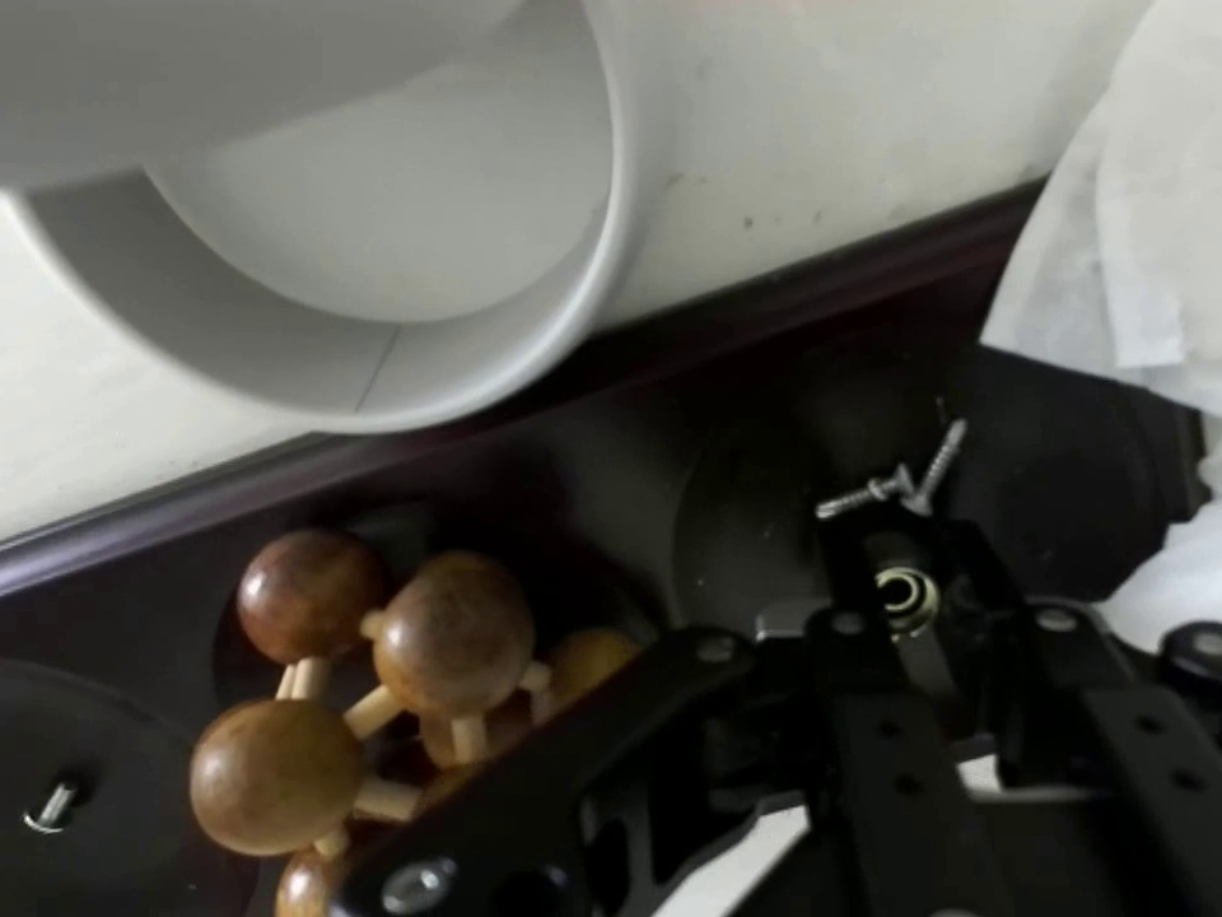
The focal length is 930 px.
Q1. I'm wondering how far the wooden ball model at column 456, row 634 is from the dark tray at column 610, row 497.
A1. About 40mm

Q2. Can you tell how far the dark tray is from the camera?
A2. About 169mm

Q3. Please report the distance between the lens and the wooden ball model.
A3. About 139mm

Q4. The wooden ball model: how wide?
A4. About 24mm

